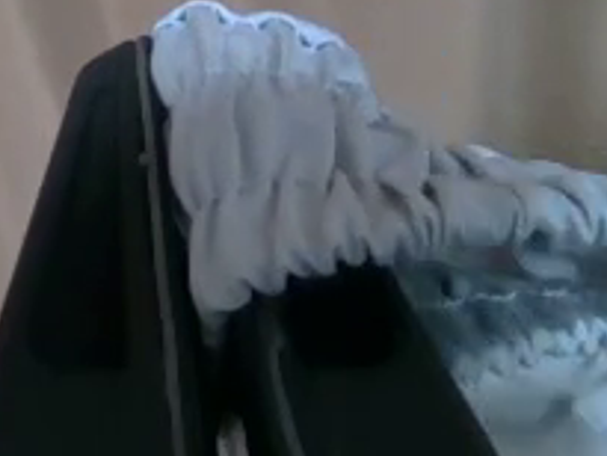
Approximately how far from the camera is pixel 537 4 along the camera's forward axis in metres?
0.973

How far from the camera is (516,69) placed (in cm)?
101.9

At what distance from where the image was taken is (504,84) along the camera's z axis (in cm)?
102.5

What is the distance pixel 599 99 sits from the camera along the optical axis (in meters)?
1.087
